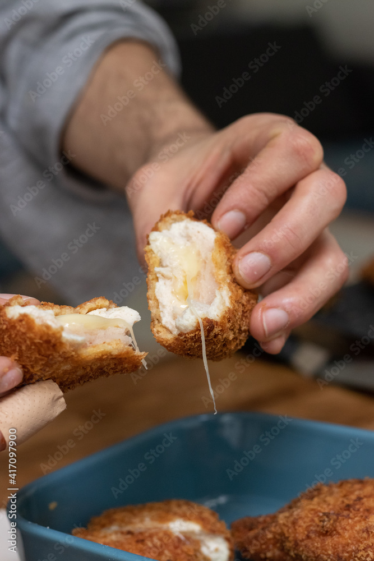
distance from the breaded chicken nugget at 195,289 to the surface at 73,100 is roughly 22.2 cm
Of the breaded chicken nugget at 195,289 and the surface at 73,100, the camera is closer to the breaded chicken nugget at 195,289.
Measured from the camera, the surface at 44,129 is 54.0 cm away.
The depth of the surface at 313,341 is 54.9 cm.
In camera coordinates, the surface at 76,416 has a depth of 48.1 cm.
